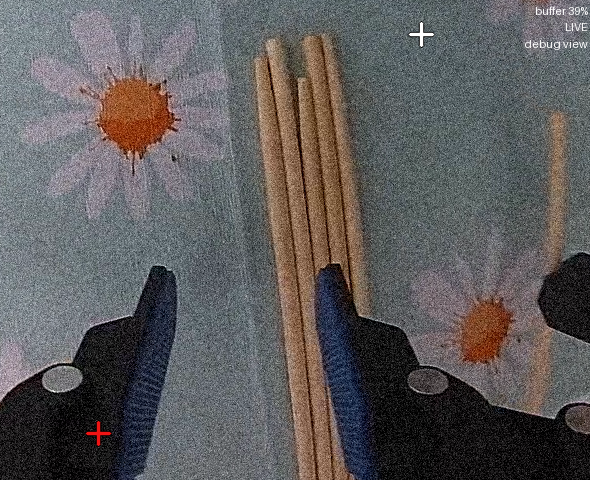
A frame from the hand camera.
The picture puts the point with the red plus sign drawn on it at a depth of 7.4 centimeters.
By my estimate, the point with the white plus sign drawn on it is 15.5 centimeters from the camera.
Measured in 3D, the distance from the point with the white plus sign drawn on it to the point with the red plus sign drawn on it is 14.3 centimeters.
